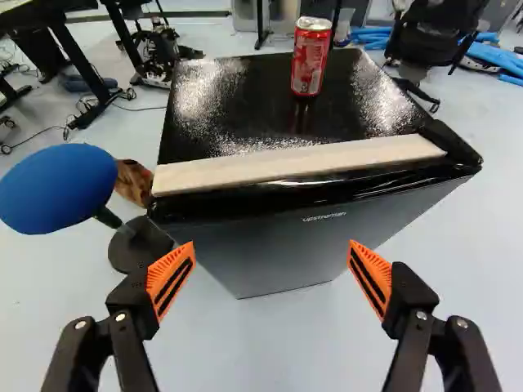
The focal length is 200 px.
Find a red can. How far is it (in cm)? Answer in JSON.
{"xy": [310, 57], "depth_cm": 31.7}
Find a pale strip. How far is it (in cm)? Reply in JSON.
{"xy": [297, 163], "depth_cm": 28.0}
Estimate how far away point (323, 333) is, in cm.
82.4
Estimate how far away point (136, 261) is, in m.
0.89
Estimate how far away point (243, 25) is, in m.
2.62
